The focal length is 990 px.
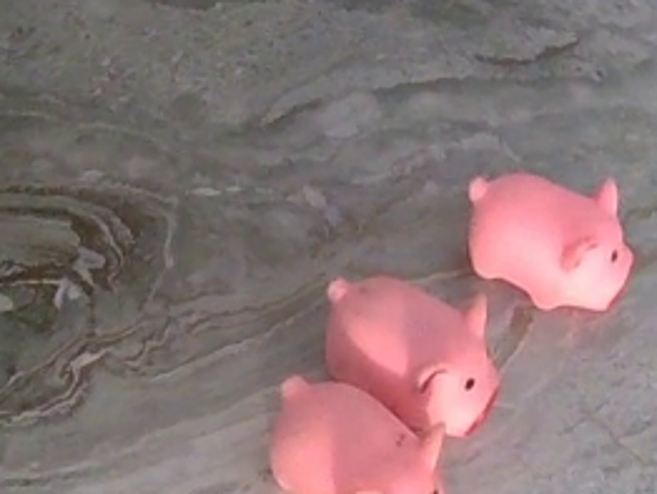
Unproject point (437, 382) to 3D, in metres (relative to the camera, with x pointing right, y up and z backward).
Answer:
(0.026, -0.032, -0.234)

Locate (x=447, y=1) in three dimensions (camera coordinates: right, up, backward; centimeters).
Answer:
(4.2, 8.5, -36.3)

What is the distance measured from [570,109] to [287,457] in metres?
0.171

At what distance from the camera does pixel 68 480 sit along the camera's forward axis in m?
0.230

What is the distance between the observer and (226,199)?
0.293m

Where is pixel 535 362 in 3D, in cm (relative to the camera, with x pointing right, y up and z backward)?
(5.6, -3.2, -26.9)

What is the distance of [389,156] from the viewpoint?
0.312 meters

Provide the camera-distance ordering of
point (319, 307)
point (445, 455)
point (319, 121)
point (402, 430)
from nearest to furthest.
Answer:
1. point (402, 430)
2. point (445, 455)
3. point (319, 307)
4. point (319, 121)

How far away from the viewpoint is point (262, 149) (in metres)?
0.307

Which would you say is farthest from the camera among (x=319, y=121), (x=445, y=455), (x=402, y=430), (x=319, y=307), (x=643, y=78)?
(x=643, y=78)

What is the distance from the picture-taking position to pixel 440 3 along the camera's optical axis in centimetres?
36.2

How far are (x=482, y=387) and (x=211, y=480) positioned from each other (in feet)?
0.229

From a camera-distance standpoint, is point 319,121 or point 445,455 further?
point 319,121

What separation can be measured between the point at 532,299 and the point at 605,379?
0.031m

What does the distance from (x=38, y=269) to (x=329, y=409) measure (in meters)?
0.097

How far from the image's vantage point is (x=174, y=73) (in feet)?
1.062

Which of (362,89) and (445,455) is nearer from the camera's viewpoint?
(445,455)

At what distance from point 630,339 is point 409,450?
0.300ft

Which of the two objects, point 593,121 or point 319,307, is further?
point 593,121

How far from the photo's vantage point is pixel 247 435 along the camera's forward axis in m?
0.244

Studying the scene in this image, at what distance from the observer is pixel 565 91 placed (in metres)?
0.341

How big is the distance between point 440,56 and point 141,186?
11.5 centimetres

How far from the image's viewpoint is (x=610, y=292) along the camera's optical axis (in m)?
0.271
